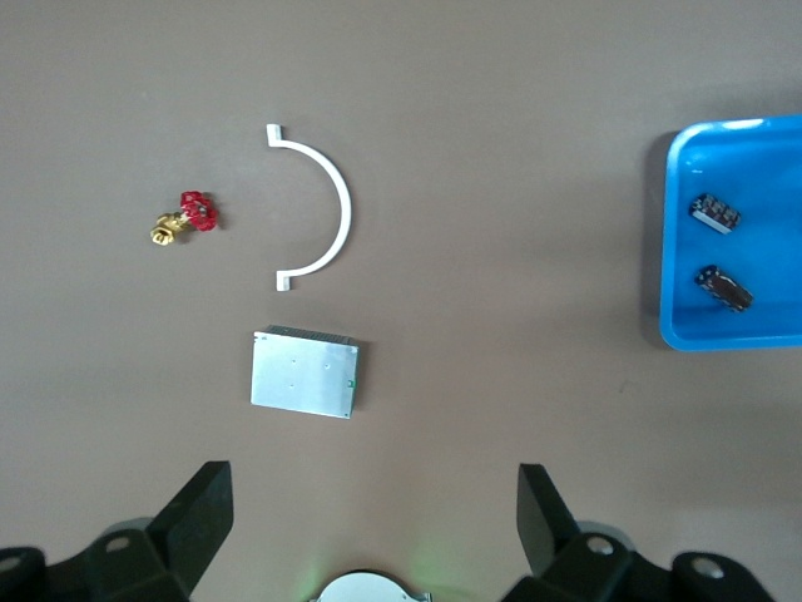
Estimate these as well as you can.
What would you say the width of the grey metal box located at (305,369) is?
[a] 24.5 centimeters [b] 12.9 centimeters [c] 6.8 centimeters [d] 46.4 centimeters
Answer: [b] 12.9 centimeters
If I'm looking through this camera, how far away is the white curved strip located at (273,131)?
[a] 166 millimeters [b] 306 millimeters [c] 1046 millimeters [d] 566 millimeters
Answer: [d] 566 millimeters
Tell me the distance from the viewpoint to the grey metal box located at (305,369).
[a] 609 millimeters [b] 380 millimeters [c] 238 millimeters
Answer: [a] 609 millimeters
